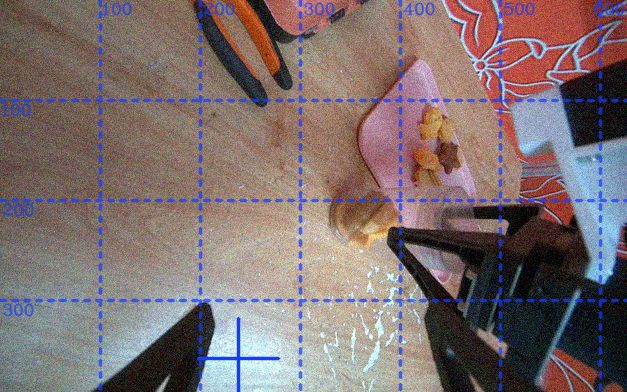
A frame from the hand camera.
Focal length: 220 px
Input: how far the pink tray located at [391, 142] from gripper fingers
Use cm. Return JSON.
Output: {"result_cm": 27.3}
